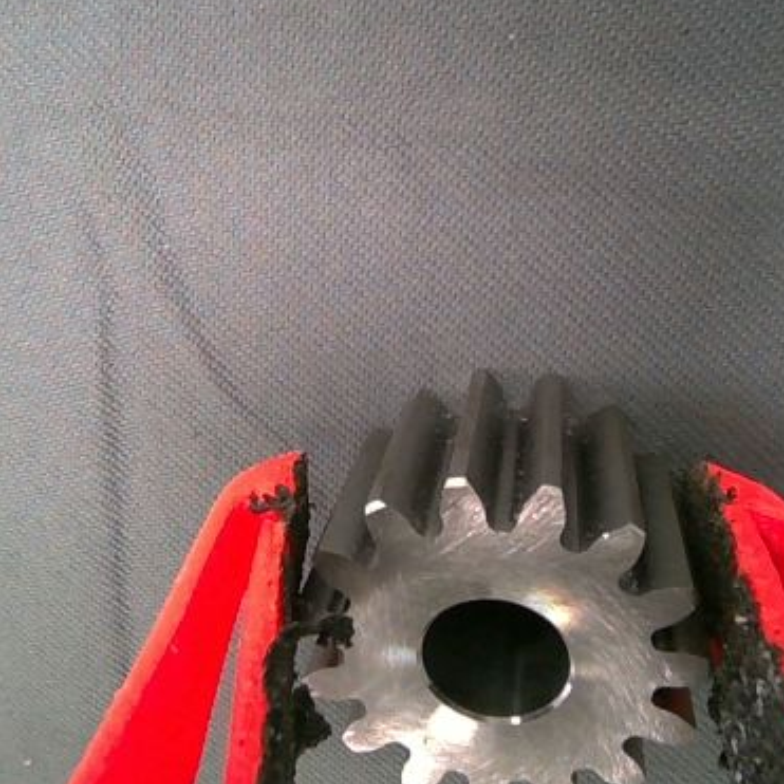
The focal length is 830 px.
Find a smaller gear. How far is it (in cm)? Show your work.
Position in the image: (506, 624)
Opposite edges: (318, 581), (689, 581)
Size in pixels = 689 − 318 = 371 px
Actual size ≈ 3.6 cm
Distance = focal length × actual size / size in pixels = 830 × 3.6 / 371 = 8.1 cm
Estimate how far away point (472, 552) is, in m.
0.078
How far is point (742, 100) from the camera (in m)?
0.087
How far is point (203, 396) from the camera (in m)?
0.109
